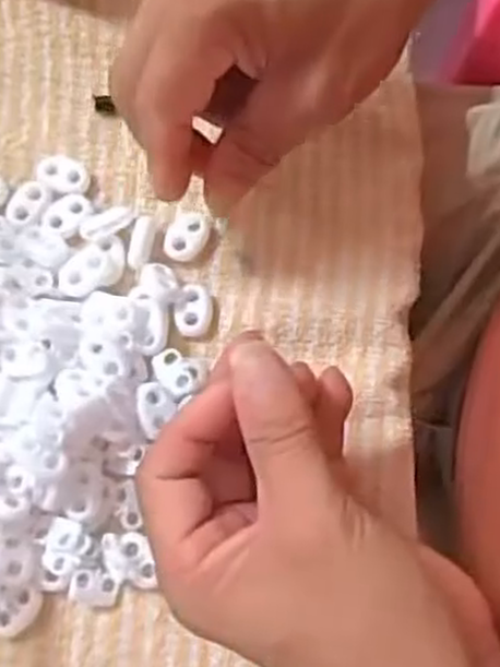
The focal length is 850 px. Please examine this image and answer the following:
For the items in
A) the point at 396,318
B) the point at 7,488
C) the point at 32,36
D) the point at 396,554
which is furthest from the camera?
the point at 32,36

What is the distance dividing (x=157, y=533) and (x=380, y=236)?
16.7cm

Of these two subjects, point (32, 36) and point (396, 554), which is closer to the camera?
point (396, 554)

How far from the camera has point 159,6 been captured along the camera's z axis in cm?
27.7

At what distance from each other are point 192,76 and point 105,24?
0.127 m

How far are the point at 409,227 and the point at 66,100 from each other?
6.30 inches

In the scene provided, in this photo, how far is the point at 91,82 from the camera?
0.385 m

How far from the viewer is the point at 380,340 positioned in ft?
1.136

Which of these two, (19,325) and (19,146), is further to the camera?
(19,146)

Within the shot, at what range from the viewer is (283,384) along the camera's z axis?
0.264 meters

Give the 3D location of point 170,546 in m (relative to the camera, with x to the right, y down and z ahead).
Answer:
(-0.025, 0.067, 0.266)

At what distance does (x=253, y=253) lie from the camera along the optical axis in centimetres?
35.9

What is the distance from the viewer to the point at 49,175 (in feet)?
1.195

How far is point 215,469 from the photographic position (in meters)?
0.295

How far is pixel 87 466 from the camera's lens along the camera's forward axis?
323 mm

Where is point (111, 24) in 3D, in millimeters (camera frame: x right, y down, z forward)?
(-61, -137, 387)

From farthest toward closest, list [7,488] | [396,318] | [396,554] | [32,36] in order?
[32,36]
[396,318]
[7,488]
[396,554]

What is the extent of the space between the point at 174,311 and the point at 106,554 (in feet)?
0.321

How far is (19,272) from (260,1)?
0.486 ft

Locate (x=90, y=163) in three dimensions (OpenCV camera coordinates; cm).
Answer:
(-6.8, -7.3, 37.2)

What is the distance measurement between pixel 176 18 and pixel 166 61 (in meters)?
0.015

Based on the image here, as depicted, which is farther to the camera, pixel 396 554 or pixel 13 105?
pixel 13 105

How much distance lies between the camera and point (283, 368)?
26.6 cm
